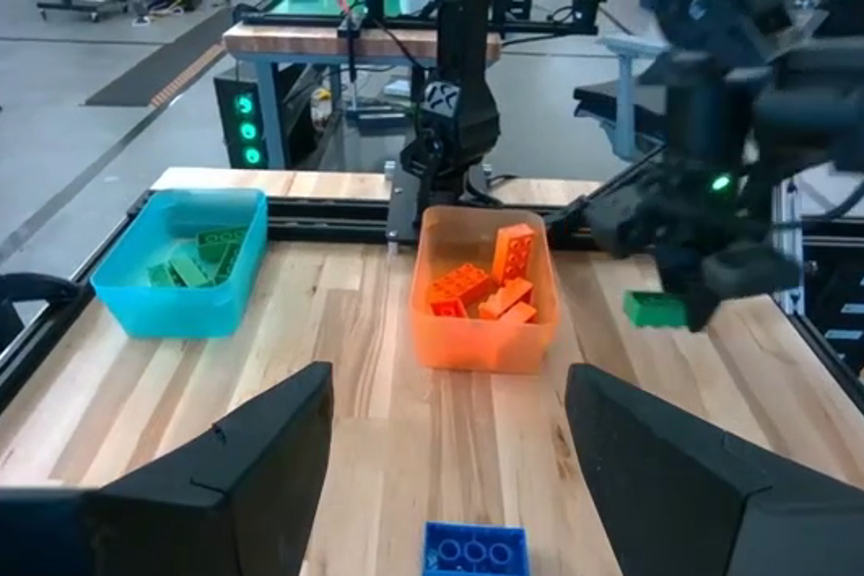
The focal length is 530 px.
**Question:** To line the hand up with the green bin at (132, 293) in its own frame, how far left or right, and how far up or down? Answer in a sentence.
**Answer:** The sideways and vertical offset from the gripper's axis to the green bin at (132, 293) is 10.2 inches to the left and 3.9 inches down.

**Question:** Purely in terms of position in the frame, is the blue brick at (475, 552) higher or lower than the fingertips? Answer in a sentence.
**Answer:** In the frame, the blue brick at (475, 552) appears lower than the fingertips.

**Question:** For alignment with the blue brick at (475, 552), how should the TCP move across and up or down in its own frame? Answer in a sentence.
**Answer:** Aligning the claw with the blue brick at (475, 552) in the gripper frame takes 1.2 inches to the right and 8.3 inches down.

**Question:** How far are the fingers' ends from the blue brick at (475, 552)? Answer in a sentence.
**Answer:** The blue brick at (475, 552) is 10.5 inches away.

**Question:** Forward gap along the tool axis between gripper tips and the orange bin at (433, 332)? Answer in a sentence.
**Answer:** It's 12.4 inches.

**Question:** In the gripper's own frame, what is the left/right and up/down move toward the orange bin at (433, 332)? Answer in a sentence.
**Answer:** Shift 0.3 inches to the right and 4.9 inches down.

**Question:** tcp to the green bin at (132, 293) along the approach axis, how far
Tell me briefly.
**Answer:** 13.4 inches in the pointing direction.

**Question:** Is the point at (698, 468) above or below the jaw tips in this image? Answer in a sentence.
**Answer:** In the image, the point at (698, 468) is below the jaw tips.

